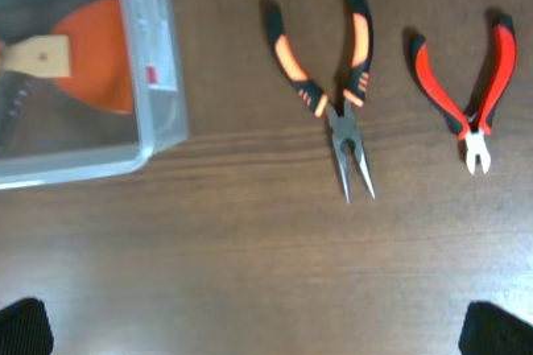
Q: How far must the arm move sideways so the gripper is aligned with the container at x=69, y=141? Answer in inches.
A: left by 6.9
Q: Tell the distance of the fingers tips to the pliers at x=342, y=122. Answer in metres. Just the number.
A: 0.251
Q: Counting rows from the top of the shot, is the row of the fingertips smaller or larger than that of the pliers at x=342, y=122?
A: larger
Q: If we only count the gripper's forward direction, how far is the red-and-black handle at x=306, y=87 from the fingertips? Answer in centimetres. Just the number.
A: 24.9
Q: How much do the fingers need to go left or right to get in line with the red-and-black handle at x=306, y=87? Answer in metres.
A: right by 0.038
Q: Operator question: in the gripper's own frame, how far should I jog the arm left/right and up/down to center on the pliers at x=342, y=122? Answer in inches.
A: right by 2.6, down by 1.4
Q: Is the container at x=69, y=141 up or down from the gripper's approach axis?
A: down
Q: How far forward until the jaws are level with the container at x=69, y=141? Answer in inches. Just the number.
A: 11.7
